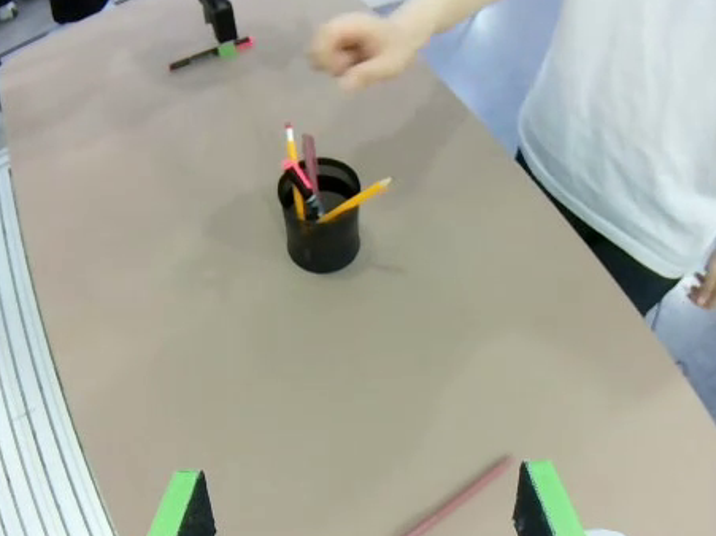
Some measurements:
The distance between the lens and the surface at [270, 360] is 0.578 metres.
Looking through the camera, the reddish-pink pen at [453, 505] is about 0.500 metres away.
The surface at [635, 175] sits 0.674 metres from the camera.
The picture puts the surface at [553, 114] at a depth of 0.758 metres.
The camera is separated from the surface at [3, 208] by 0.847 metres.
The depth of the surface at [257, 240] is 0.652 metres.
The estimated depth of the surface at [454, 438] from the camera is 0.538 metres.
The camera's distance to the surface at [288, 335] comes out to 0.593 metres.
